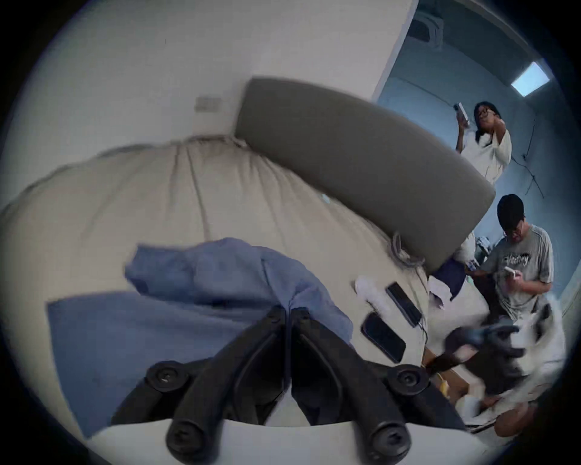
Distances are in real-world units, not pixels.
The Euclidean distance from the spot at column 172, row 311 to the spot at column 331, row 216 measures 0.58 m.
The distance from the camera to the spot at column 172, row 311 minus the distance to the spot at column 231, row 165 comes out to -0.51 m.
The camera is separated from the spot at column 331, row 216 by 0.64 m.
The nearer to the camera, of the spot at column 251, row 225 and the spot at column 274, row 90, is the spot at column 251, row 225.
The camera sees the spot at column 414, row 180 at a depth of 0.53 m.
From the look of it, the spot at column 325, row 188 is 0.79 m from the camera.
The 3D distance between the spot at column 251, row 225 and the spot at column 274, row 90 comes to 0.82 m.
